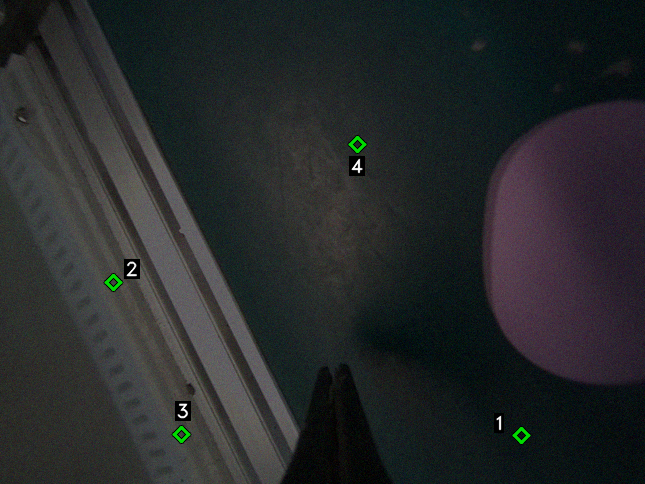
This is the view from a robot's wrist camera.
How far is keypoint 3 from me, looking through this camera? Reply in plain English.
It's roughly 6.8 in from the lens.
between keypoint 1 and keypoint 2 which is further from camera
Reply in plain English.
Keypoint 2 sits farther back.
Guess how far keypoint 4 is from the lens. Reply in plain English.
Keypoint 4 sits about 3.9 in away.
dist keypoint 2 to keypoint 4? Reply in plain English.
About 6.3 in, straight-line.
